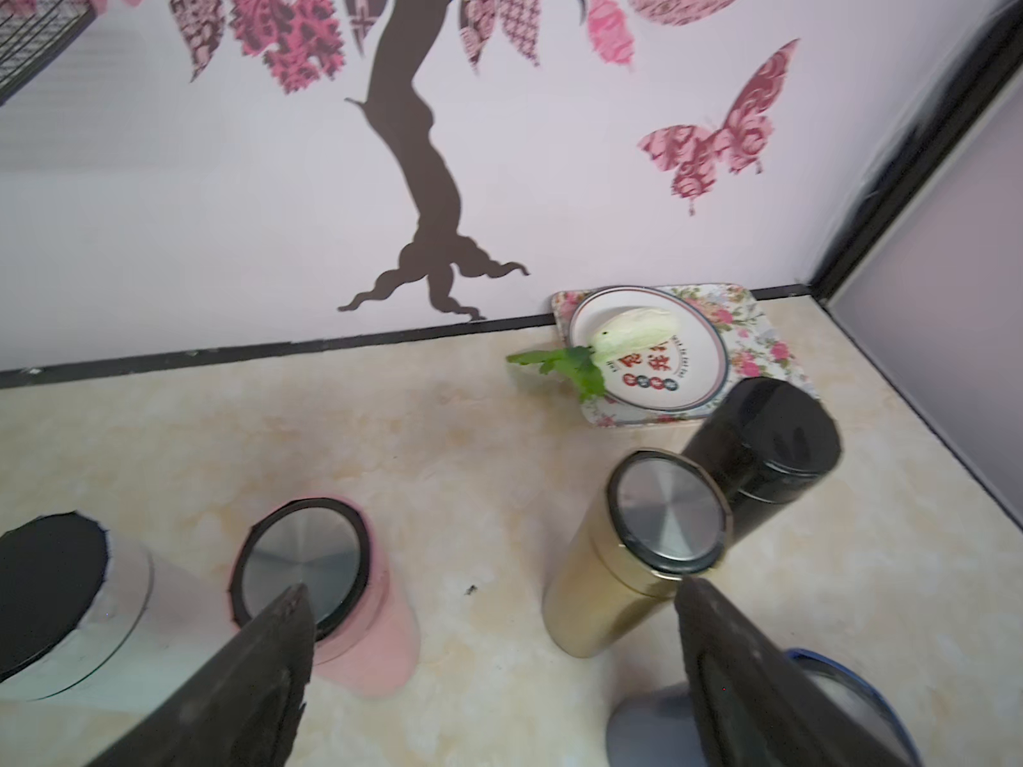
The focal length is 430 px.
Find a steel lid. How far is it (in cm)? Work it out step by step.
Pixel: (667, 504)
Endpoints: (668, 454), (668, 572)
Size in pixels = 572 − 454 = 118 px
Physical size ≈ 5.5 cm
Distance from the camera = focal length × physical size ÷ size in pixels = 430 × 5.5 ÷ 118 = 20.0 cm
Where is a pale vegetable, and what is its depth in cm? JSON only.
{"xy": [642, 328], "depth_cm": 52.1}
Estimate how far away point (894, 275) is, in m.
0.606
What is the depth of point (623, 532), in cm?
20.1
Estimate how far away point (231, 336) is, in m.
0.544
